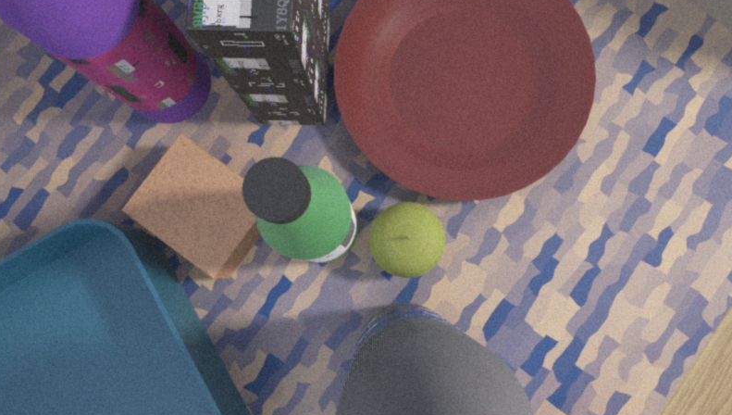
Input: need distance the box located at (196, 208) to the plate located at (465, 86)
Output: About 0.26m
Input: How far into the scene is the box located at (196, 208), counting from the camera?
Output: About 0.43m
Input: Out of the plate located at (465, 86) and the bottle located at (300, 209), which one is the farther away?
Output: The plate
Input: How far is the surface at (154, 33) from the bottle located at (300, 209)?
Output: About 0.21m
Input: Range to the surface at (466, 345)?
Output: About 0.23m
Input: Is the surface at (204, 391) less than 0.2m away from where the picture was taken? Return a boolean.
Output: False
